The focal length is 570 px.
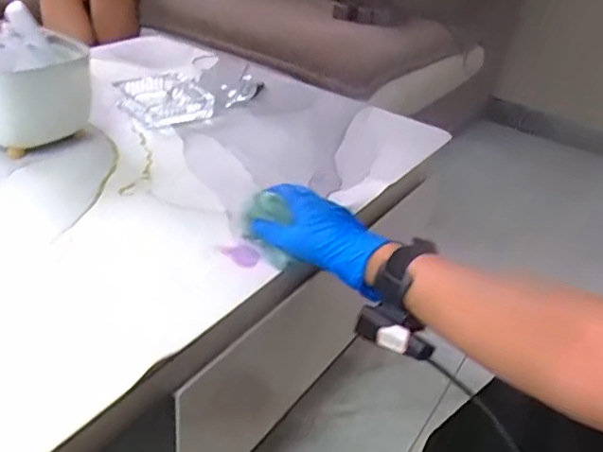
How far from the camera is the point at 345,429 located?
3.313ft

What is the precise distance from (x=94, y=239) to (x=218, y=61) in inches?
19.95

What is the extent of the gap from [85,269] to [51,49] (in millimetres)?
344

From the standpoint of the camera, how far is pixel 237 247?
2.040 ft

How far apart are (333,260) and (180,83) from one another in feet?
1.91

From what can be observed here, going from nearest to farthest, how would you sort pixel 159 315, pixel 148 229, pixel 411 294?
pixel 411 294
pixel 159 315
pixel 148 229

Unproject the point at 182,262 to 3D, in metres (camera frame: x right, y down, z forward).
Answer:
(-0.121, 0.037, 0.582)

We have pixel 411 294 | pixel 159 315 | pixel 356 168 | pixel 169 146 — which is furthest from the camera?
pixel 356 168

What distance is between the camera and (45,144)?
30.43 inches

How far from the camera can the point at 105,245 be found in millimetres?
601

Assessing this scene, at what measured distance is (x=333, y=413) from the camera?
3.309ft

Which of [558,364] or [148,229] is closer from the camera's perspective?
[558,364]

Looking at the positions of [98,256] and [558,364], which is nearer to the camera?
[558,364]

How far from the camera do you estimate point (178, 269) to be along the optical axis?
1.894 ft

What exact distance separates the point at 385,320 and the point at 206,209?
28.6cm

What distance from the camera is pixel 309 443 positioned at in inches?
40.32

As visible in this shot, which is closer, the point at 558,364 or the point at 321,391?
the point at 558,364

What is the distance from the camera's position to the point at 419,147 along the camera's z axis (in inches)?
41.28

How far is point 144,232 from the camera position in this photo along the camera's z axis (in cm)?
61.6

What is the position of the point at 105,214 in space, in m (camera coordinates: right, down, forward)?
(-0.222, -0.013, 0.650)

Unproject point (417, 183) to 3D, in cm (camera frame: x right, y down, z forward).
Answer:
(21.4, -7.8, 105.3)

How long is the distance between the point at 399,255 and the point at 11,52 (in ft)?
1.93

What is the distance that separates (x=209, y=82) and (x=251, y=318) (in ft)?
1.93
